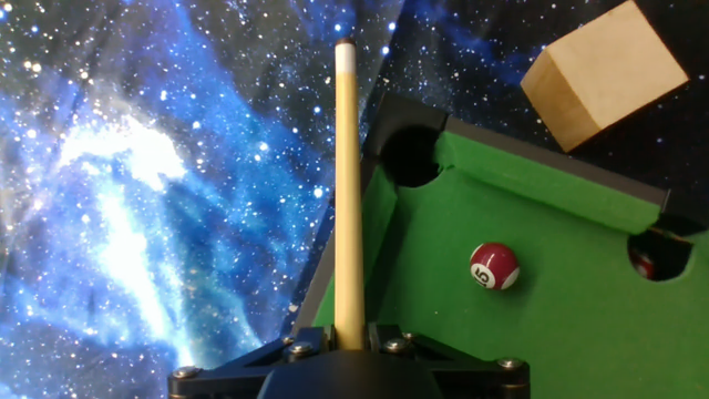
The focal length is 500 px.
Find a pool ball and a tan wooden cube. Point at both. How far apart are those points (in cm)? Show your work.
Pool ball: at (493, 259), depth ~ 25.6 cm
Tan wooden cube: at (606, 70), depth ~ 28.2 cm
Difference across the image ~ 12.5 cm
Depth difference = 28.2 - 25.6 = 2.6 cm
Distance = sqrt(difference across the image**2 + depth difference**2) = sqrt(12.5**2 + 2.6**2) = 12.8 cm
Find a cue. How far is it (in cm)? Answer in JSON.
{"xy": [348, 195], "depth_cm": 18.6}
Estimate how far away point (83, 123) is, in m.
0.360
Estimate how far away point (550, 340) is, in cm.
26.9
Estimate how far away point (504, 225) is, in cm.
27.9
